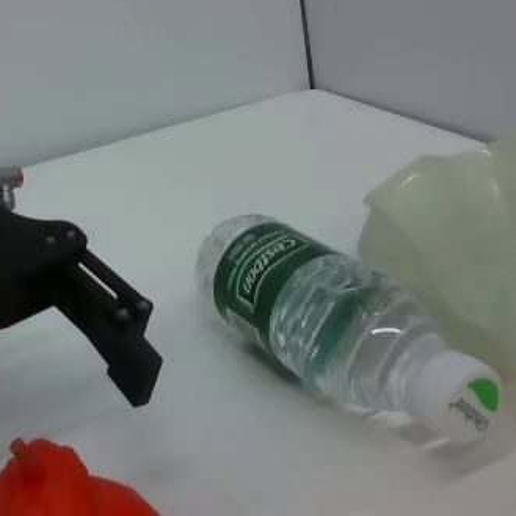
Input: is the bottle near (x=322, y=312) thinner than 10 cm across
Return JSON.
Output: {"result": true}
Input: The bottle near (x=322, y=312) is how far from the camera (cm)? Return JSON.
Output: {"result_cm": 39.7}
